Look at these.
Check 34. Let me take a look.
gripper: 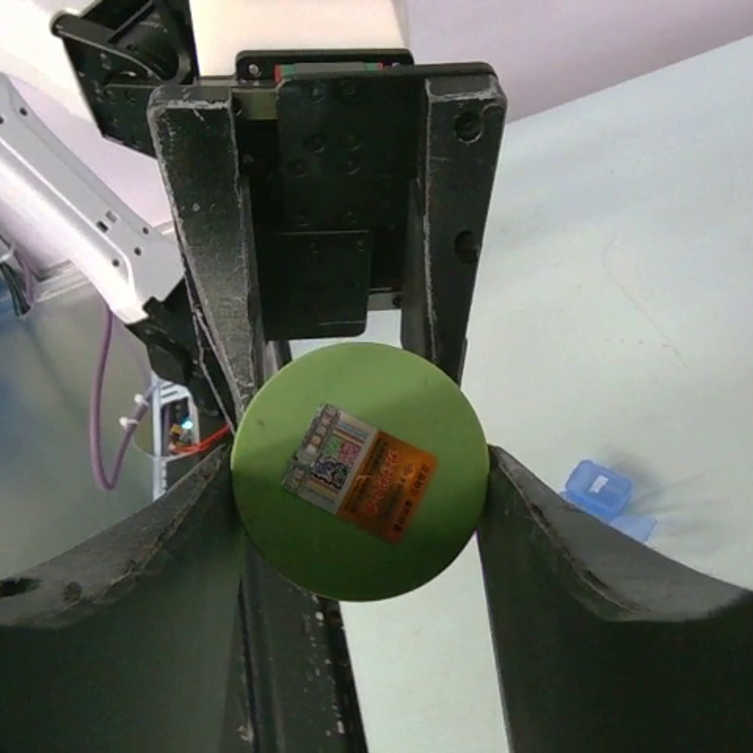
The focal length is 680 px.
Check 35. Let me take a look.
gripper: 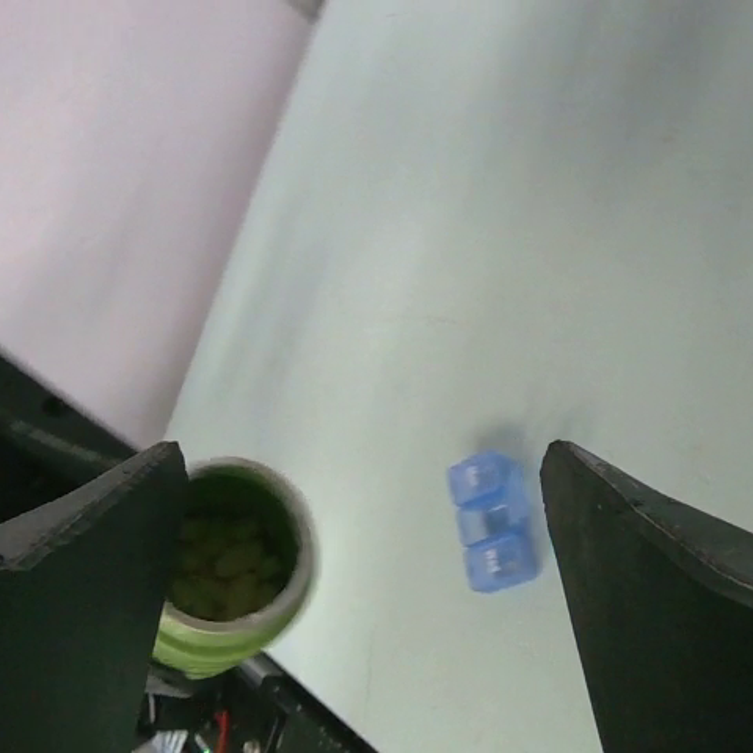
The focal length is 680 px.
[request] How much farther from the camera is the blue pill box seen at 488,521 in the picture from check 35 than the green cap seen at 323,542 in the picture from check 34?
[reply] 30.9 cm
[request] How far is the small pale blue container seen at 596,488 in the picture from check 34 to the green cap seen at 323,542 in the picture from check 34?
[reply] 38.2 cm
